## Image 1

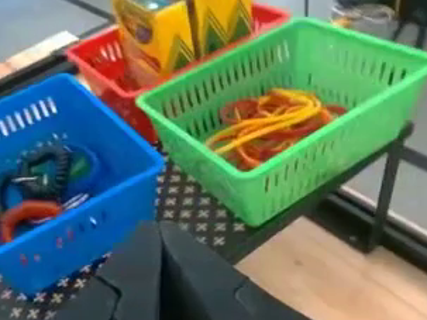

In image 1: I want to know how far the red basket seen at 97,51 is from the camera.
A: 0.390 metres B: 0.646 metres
A
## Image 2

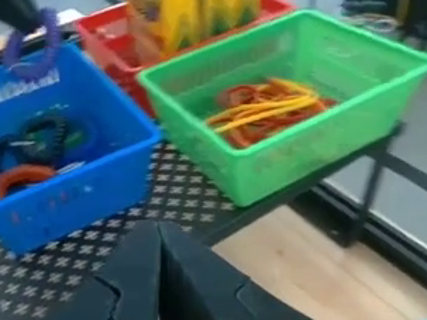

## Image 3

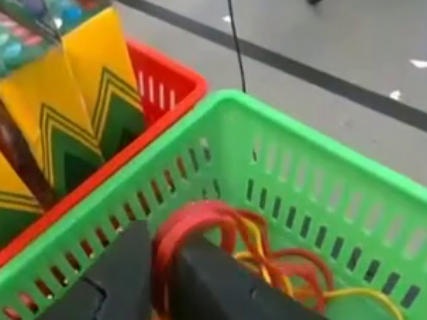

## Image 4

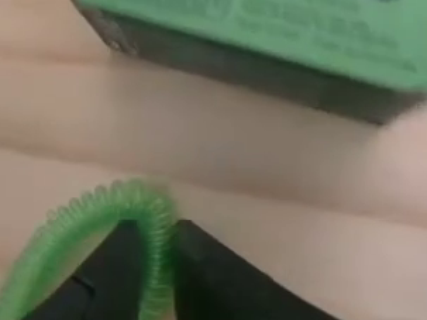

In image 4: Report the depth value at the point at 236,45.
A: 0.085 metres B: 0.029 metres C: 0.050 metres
A
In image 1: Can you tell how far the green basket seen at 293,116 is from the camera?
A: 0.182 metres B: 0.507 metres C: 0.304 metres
C
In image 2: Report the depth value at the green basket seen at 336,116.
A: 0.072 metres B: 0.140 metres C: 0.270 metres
C
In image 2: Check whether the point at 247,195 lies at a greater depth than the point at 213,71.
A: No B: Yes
A
